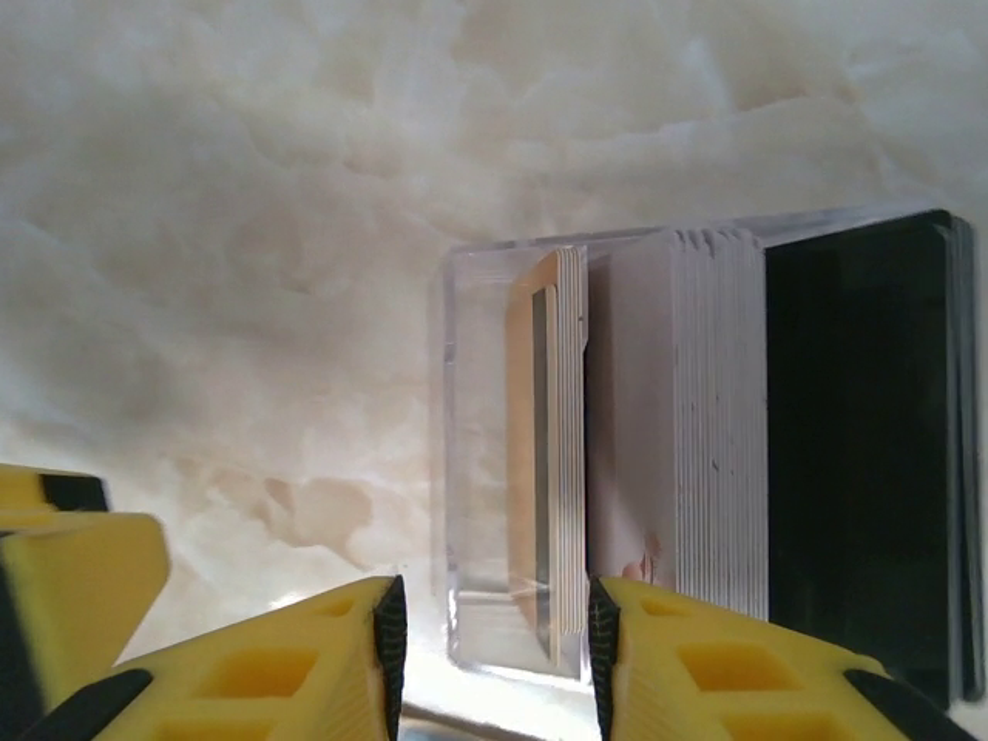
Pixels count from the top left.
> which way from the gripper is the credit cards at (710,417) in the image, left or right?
right
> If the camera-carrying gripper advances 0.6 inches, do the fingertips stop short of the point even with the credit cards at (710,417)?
yes
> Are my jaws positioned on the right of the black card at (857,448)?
no
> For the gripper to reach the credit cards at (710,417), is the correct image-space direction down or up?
up
